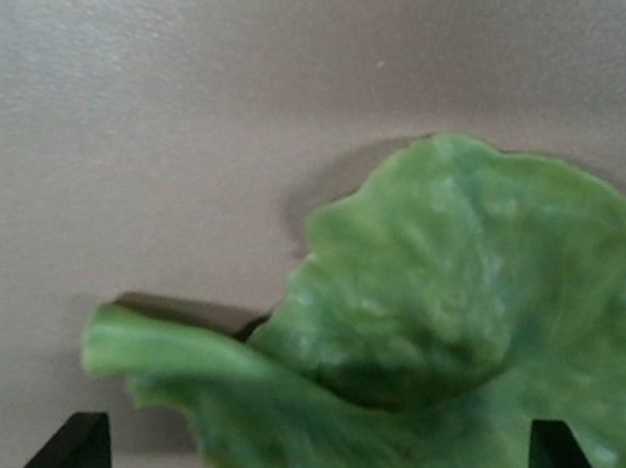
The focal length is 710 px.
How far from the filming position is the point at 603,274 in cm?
15.5

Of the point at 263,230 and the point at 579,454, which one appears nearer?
the point at 579,454

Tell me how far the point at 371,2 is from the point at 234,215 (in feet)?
0.18

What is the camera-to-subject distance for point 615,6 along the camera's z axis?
14.4 cm

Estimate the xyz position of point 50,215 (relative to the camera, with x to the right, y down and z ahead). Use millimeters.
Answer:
(-58, -4, 162)

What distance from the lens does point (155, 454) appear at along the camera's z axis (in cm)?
17.9

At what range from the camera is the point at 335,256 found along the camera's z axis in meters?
0.16

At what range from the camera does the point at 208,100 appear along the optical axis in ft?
0.50

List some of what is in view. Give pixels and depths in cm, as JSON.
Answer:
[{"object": "lettuce", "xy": [507, 369], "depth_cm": 16.5}]

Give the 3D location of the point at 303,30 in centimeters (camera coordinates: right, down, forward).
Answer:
(-0.2, -4.3, 14.8)

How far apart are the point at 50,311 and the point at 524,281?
4.26 inches

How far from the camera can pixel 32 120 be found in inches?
6.14

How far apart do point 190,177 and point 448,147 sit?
57mm

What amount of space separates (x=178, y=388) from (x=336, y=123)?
0.07 m

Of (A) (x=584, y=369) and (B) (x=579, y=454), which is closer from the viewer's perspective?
(B) (x=579, y=454)

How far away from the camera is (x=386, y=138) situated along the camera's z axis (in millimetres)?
154

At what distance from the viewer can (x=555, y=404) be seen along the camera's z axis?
16.7 centimetres
